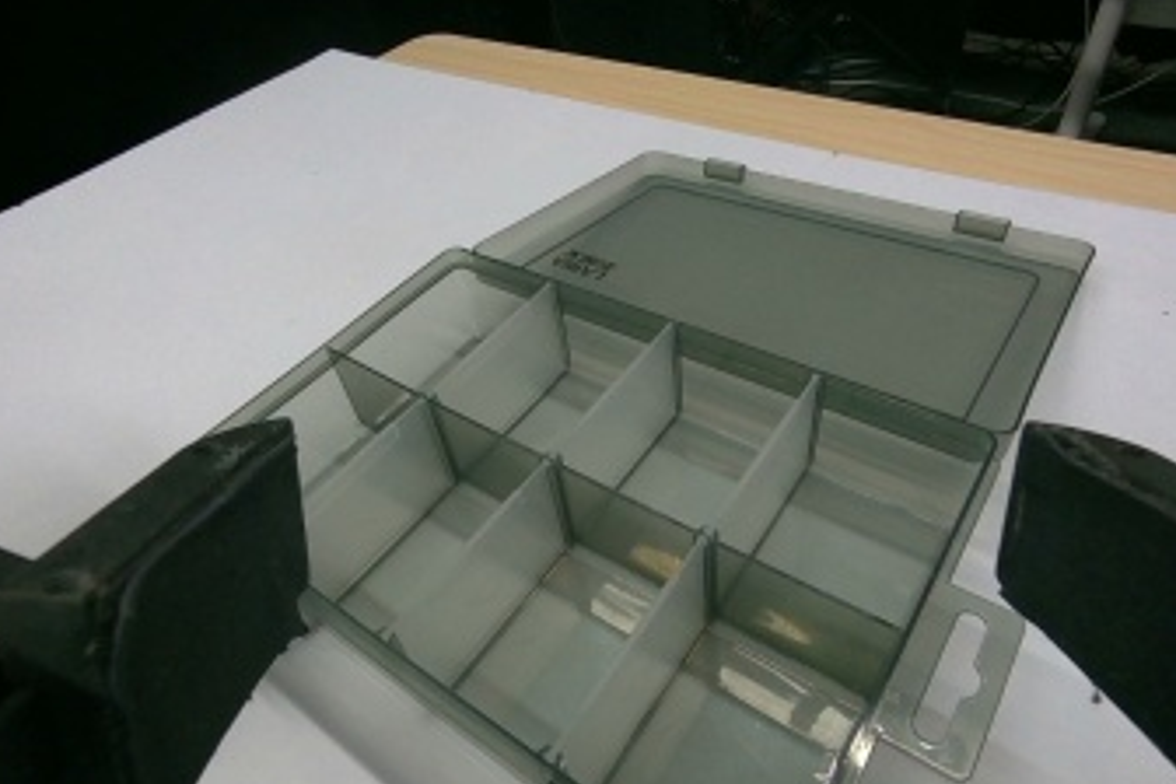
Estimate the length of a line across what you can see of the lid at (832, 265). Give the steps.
Real size ≈ 21.2 cm
Endpoints: (593, 183), (1053, 342)
Size in pixels = sqrt((1053 - 593)^2 + (342 - 183)^2) = 487 px
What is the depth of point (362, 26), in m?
1.33
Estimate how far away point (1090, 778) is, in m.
0.17
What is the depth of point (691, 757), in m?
0.18
